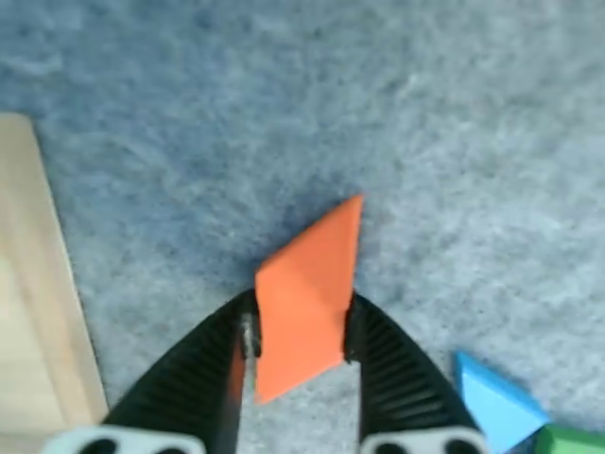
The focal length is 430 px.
camera to the orange parallelogram located at x=318, y=256 distance pls
Answer in centimetres. Answer: approx. 10.6 centimeters
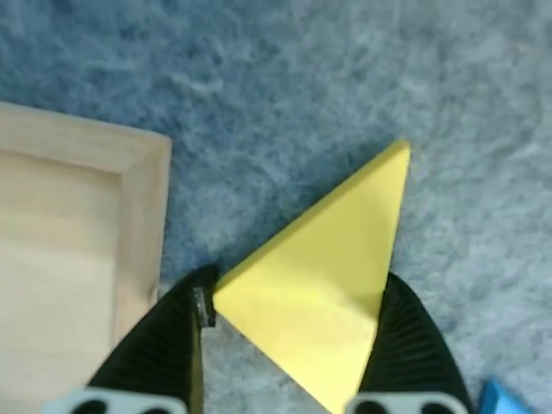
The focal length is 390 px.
camera to the surface at x=43, y=254 distance pls
Answer in centimetres. Answer: approx. 11.3 centimeters
